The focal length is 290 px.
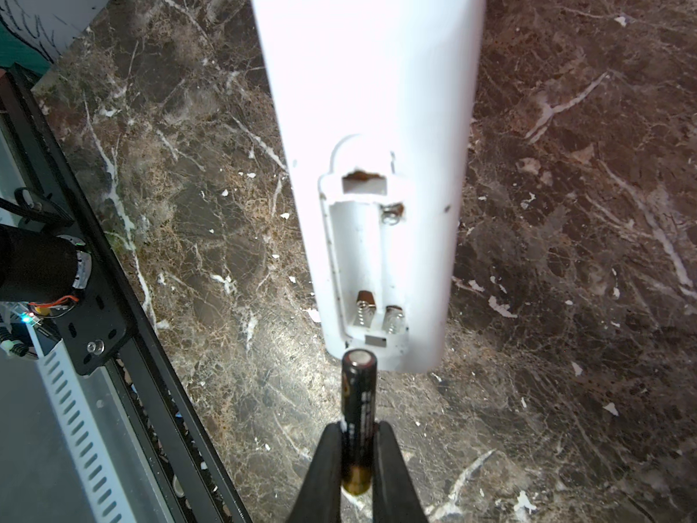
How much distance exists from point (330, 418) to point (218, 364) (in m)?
0.110

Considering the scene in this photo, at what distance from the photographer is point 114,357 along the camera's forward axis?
292 mm

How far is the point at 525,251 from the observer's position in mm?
210

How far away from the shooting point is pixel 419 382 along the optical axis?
8.41 inches

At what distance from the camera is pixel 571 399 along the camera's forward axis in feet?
0.616

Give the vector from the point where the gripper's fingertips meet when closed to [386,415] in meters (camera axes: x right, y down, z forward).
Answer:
(0.028, 0.055, 0.123)

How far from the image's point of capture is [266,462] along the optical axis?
233 millimetres

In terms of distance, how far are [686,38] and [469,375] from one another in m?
0.271

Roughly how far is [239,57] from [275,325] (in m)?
0.260

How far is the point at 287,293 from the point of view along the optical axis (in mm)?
253

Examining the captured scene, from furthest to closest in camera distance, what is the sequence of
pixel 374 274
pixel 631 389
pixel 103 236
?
pixel 103 236, pixel 631 389, pixel 374 274

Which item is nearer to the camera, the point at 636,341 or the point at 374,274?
the point at 374,274

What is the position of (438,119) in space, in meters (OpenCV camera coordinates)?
(0.019, -0.028, 0.063)

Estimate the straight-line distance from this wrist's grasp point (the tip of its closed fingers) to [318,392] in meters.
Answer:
0.148

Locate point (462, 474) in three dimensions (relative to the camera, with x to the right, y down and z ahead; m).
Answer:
(0.079, 0.138, 0.196)

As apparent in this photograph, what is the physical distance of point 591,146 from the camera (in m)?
0.211

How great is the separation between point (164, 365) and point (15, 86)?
431mm

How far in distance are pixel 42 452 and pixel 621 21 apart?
2.014ft

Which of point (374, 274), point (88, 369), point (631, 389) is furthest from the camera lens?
point (88, 369)

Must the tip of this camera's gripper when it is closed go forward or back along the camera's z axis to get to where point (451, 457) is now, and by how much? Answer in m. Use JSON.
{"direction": "forward", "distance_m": 0.107}

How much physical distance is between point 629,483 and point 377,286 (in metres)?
0.218

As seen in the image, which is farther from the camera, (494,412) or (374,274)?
(494,412)

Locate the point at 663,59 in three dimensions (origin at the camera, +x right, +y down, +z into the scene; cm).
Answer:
(22.4, -13.4, 20.9)

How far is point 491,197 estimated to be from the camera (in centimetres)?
22.3

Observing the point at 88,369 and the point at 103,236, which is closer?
the point at 88,369

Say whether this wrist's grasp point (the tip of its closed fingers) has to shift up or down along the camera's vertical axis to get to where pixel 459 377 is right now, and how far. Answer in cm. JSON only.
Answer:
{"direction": "down", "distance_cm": 2.5}

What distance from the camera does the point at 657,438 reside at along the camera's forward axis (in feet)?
0.566
